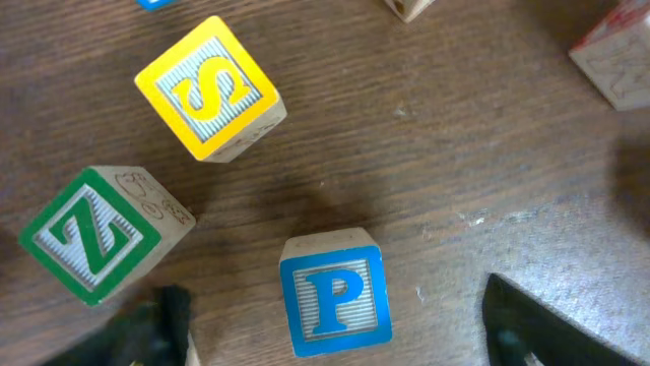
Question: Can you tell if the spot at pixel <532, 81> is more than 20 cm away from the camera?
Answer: No

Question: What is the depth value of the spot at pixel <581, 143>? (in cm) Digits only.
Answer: 13.0

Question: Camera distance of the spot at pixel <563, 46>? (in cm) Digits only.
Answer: 12.9

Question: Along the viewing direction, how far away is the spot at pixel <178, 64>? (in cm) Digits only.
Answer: 9.5

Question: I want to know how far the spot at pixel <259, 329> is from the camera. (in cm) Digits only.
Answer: 13.0

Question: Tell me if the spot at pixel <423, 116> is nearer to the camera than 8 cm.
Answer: No

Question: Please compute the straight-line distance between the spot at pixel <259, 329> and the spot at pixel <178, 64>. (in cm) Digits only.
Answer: 10.0

